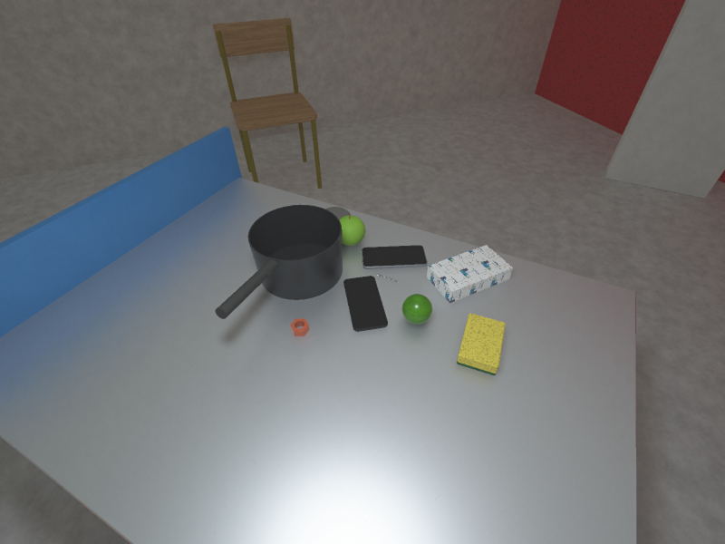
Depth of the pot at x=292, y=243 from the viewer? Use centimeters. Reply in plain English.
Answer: The range from the camera to the pot at x=292, y=243 is 95.1 cm.
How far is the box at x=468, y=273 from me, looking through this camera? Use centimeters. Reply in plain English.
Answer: The range from the camera to the box at x=468, y=273 is 82.4 cm.
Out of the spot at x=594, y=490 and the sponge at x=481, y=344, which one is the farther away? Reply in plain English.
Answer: Seen from the camera, of the spot at x=594, y=490 and the sponge at x=481, y=344 the further one is the sponge at x=481, y=344.
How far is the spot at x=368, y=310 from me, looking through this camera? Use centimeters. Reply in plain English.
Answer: In this image, the depth of the spot at x=368, y=310 is roughly 78.7 cm.
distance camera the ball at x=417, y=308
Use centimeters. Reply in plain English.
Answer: Seen from the camera, the ball at x=417, y=308 lies at a depth of 72.9 cm.
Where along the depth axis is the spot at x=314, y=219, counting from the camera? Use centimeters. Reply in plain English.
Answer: The camera is separated from the spot at x=314, y=219 by 90.6 cm.
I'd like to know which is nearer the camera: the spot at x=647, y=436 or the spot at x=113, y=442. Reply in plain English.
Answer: Between the spot at x=647, y=436 and the spot at x=113, y=442, the lens is nearest to the spot at x=113, y=442.
